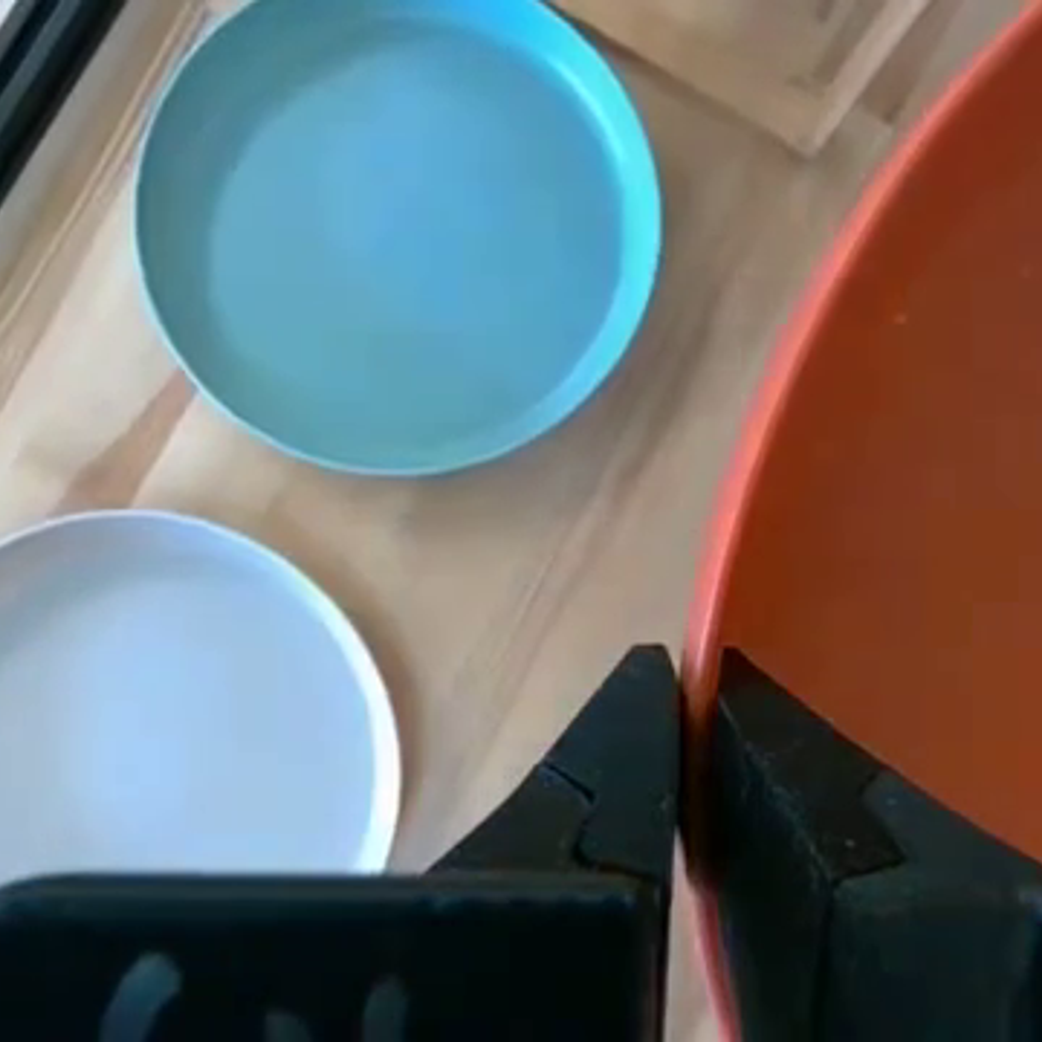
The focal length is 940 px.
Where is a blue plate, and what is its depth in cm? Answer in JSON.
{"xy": [400, 192], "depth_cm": 35.2}
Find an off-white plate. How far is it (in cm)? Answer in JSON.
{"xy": [123, 713], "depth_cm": 33.9}
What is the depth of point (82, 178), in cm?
34.3
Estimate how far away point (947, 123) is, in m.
0.10
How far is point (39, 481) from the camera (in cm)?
34.0
